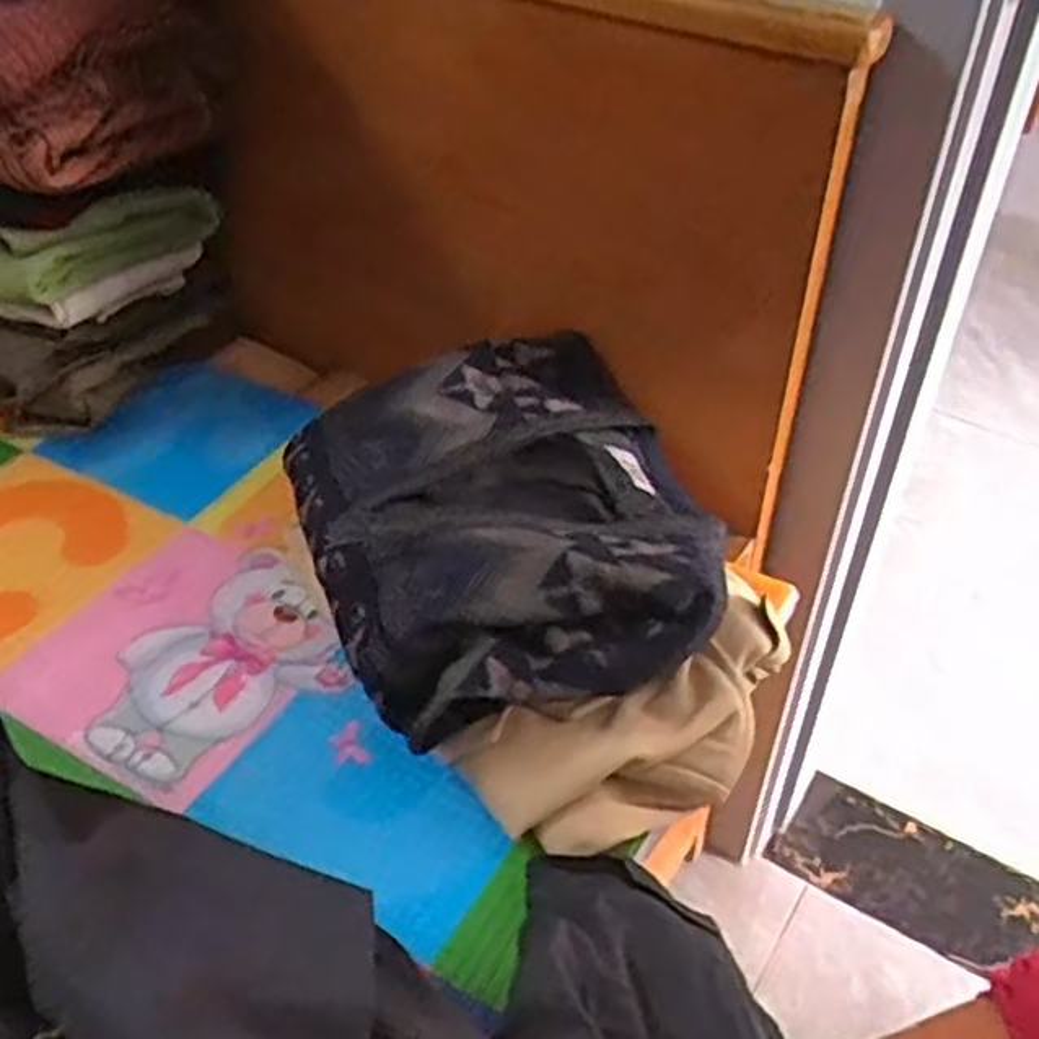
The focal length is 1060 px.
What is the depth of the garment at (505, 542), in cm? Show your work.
Opposite edges: (344, 656), (721, 525)
True size ≈ 26.7 cm
Apparent size = sqrt((721 - 344)^2 + (656 - 525)^2) = 399 px
Depth = focal length * true size / apparent size = 1060 * 26.7 / 399 = 70.9 cm
